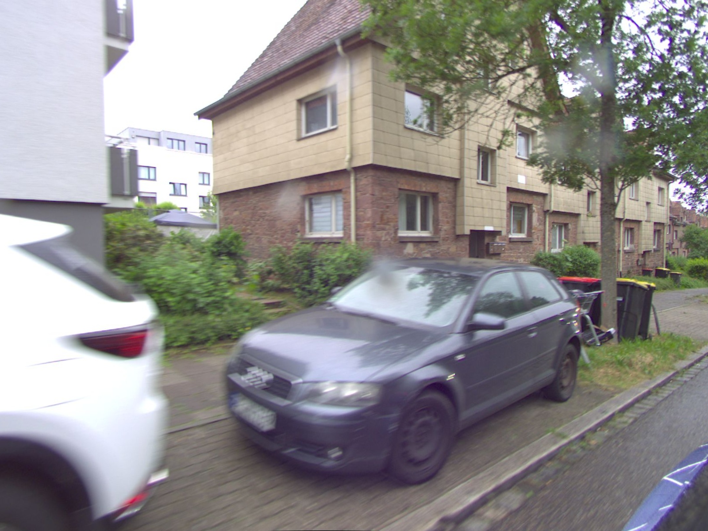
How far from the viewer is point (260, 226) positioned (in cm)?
1428

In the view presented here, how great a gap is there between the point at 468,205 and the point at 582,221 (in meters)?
9.47

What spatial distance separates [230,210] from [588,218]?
1549 centimetres

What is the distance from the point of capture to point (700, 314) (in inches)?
507

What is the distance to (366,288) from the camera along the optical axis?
4.58 meters

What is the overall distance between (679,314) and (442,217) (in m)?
6.88

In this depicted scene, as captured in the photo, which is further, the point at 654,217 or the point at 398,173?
the point at 654,217

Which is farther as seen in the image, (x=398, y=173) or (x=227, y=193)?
(x=227, y=193)

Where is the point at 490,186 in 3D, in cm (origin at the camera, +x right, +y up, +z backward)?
(423, 236, -1396)

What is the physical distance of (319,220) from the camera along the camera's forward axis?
12527mm

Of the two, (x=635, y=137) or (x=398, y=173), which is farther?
(x=398, y=173)

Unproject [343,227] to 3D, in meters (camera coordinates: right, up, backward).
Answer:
(-0.28, 0.94, -11.45)

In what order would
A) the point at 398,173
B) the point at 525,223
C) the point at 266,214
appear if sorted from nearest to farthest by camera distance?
the point at 398,173
the point at 266,214
the point at 525,223

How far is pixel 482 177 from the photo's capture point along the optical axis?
15105 mm

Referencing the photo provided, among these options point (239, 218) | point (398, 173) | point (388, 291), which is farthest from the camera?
point (239, 218)

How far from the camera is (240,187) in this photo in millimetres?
14927

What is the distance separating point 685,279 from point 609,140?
2496 centimetres

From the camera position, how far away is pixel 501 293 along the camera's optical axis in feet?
14.3

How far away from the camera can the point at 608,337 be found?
24.0 feet

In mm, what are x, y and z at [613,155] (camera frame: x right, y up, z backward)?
(4158, 1695, -7336)

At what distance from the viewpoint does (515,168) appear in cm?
1532

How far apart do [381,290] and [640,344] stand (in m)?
4.82

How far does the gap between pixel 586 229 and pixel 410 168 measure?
39.6 ft
